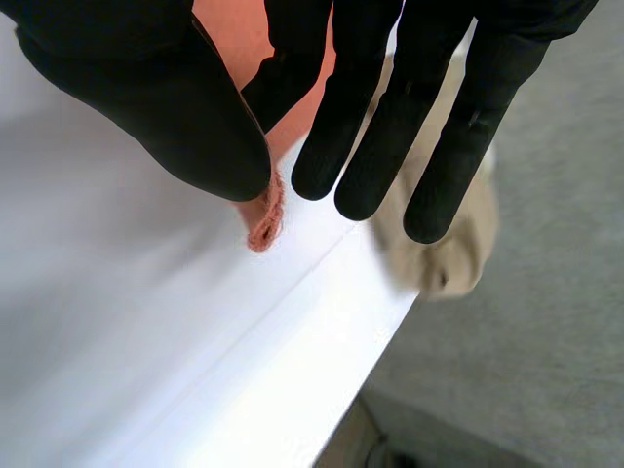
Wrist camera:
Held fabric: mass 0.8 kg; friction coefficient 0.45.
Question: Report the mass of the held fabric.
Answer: 0.8 kg

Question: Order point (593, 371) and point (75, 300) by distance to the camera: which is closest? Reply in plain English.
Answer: That would be point (75, 300).

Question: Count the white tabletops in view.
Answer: One white tabletop.

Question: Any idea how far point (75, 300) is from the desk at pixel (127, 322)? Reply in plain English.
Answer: approx 29 mm

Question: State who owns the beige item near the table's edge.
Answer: The photo can't tell me who owns the beige item.

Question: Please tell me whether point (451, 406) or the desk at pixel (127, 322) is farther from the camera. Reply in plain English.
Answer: It would be point (451, 406).

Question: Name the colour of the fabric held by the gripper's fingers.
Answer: The held fabric is an orange-red colour.

